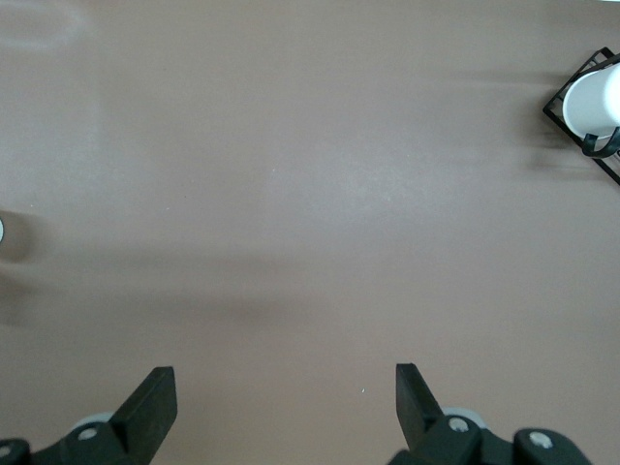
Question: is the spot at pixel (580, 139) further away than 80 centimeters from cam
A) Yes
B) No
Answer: B) No

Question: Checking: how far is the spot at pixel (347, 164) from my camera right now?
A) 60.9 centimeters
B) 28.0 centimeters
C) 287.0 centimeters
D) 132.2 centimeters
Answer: A) 60.9 centimeters

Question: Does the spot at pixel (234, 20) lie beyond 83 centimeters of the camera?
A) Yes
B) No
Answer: B) No

